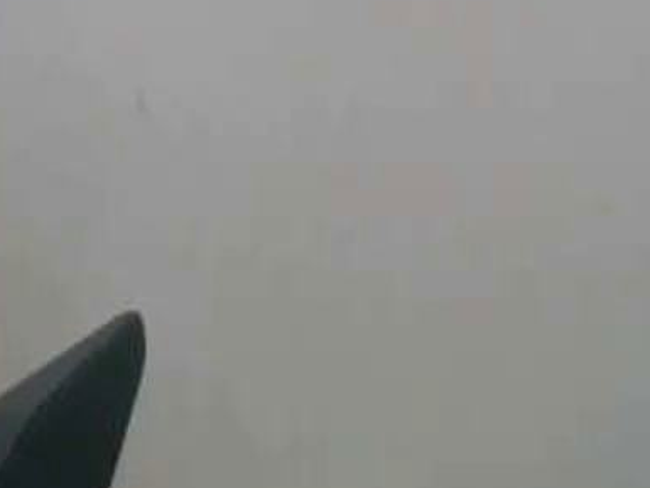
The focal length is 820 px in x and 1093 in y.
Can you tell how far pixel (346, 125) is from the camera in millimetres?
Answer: 718 mm
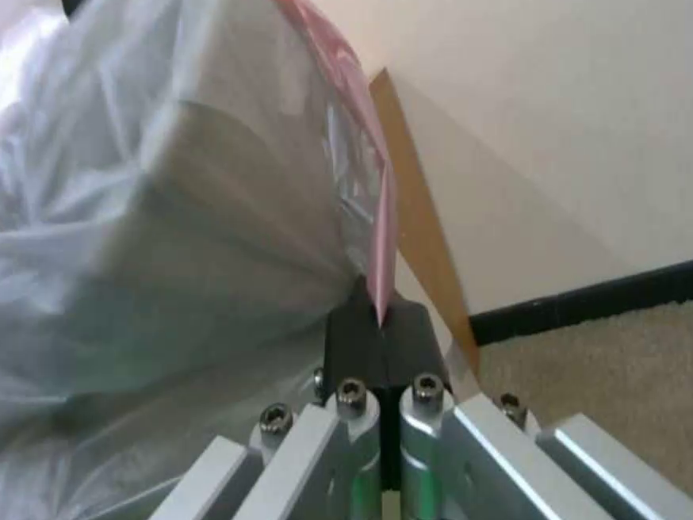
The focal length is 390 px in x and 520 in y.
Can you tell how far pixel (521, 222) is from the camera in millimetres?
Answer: 649 mm
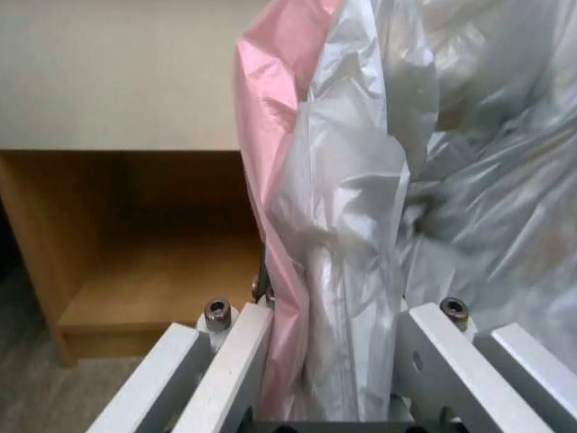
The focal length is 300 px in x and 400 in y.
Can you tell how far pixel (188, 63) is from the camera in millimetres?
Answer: 321 mm
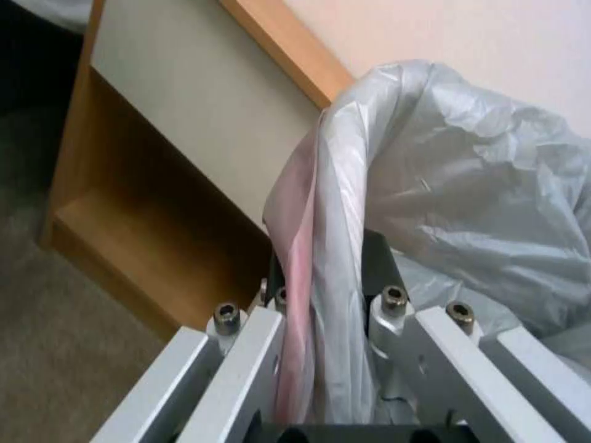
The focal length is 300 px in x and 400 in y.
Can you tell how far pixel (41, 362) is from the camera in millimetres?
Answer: 415 mm
